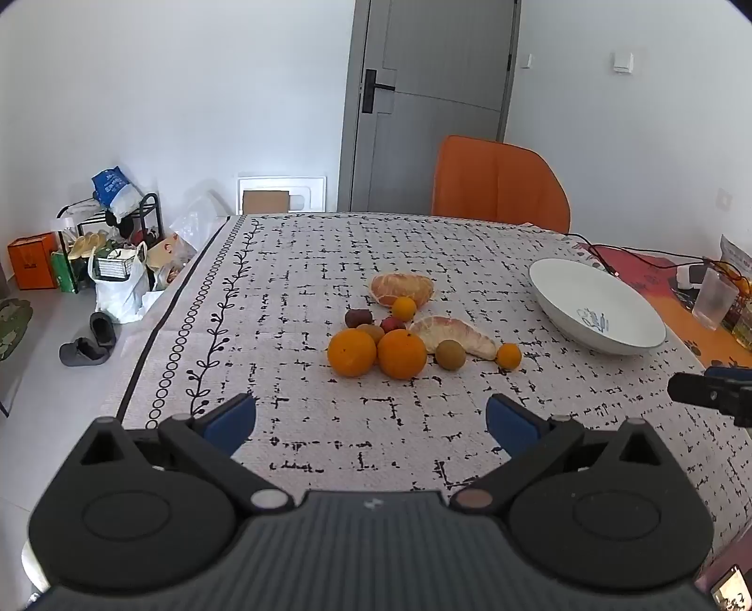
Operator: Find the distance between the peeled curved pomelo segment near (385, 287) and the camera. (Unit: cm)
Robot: Somewhere near 36 cm.
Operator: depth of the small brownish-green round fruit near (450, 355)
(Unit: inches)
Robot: Maybe 12 in.
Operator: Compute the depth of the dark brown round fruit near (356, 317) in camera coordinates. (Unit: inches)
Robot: Its depth is about 13 in.
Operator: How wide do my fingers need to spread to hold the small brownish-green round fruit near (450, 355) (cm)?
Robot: roughly 3 cm
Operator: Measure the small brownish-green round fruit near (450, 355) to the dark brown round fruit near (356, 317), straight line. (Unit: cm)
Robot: Best guess: 9 cm.
